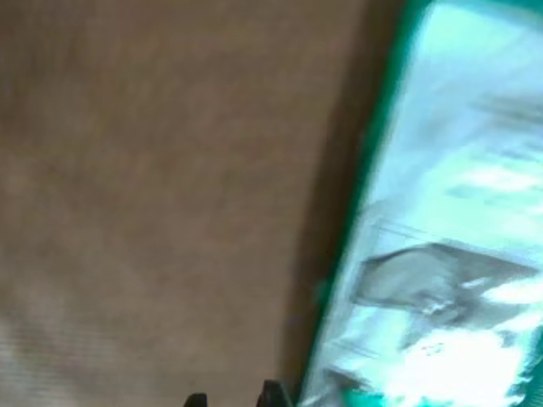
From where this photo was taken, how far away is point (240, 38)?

166 mm.

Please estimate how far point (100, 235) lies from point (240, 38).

79 mm.

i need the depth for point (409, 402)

165 mm.

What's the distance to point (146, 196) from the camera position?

174 mm.

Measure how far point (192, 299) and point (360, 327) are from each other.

56 mm.

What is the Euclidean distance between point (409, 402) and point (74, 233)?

121 mm.

